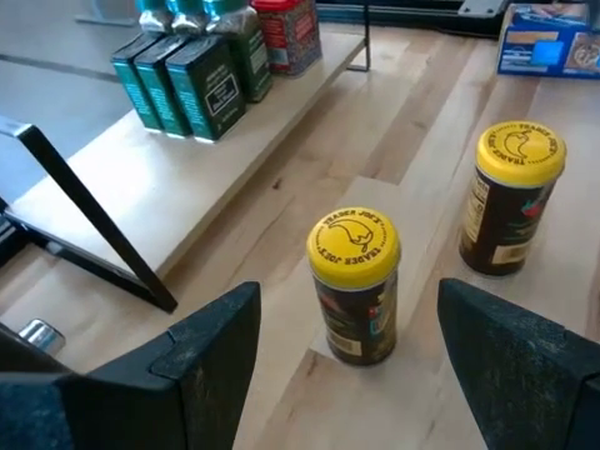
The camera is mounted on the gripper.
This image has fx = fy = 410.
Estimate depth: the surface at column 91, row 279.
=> 368 mm
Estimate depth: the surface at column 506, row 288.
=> 296 mm
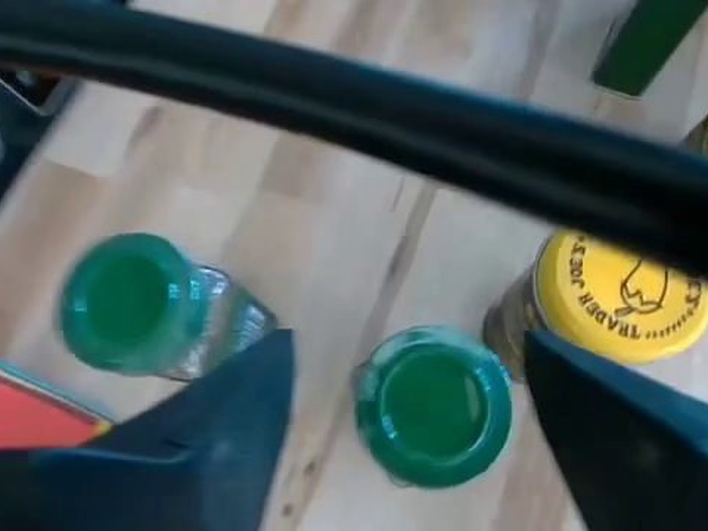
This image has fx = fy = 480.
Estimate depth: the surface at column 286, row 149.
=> 285 mm
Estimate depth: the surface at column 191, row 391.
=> 75 mm
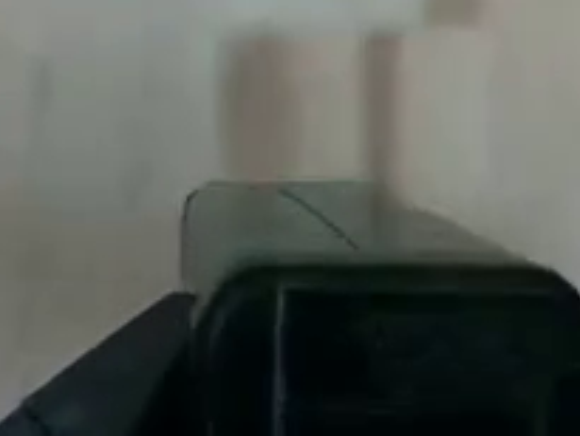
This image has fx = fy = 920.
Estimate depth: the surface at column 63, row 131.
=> 143 mm
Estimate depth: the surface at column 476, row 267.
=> 75 mm
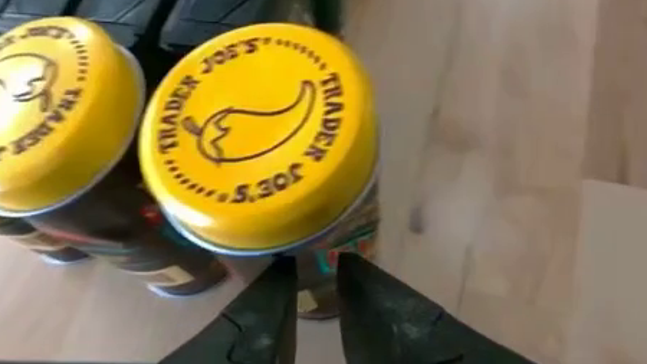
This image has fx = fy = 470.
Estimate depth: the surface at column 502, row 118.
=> 256 mm
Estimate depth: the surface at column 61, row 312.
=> 190 mm
